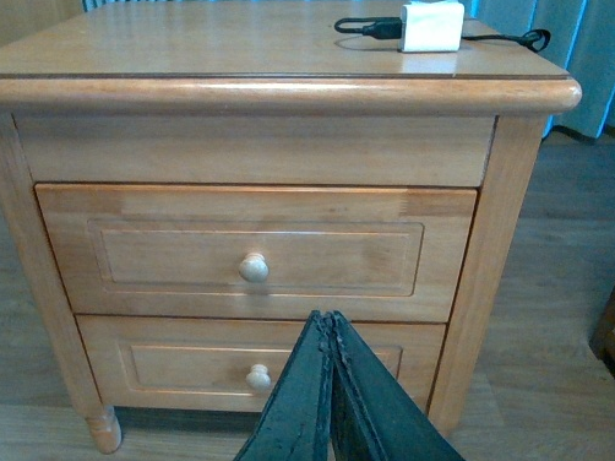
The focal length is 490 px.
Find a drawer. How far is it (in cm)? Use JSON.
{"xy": [141, 249], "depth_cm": 44.3}
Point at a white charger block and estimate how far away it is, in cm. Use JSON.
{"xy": [433, 23], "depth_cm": 39.3}
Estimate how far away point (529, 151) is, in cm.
37.7
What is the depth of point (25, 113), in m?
0.381
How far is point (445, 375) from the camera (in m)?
0.512
